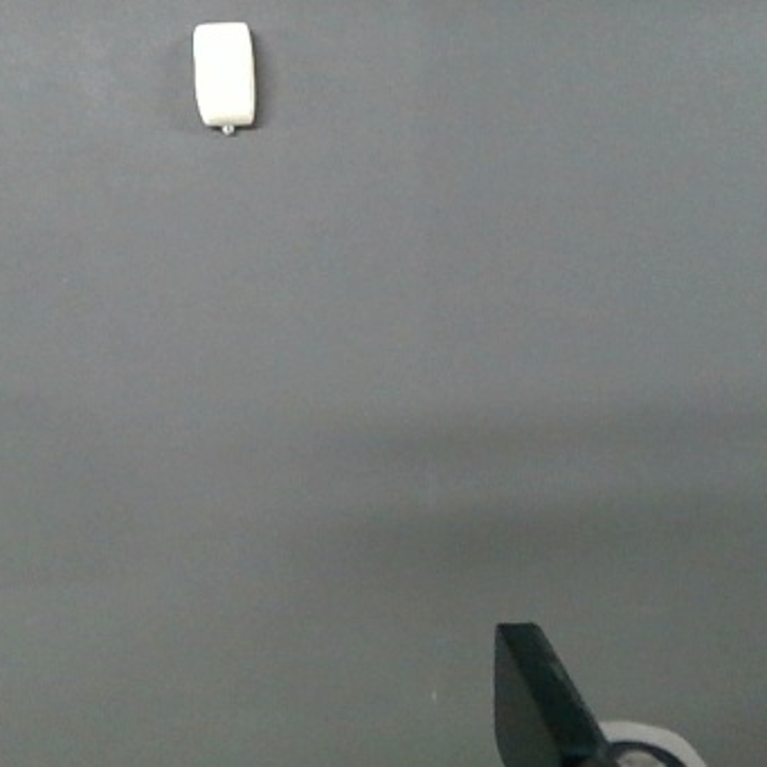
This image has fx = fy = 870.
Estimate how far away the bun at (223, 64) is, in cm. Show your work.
Actual span ≈ 6.7 cm
Endpoints: (221, 24), (229, 134)
Apparent span = sqrt((229 - 221)^2 + (134 - 24)^2) = 110 px
Distance = focal length * actual span / apparent span = 870 * 6.7 / 110 = 53.0 cm
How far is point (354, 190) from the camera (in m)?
0.58
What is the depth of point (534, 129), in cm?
57.7
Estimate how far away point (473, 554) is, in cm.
63.0
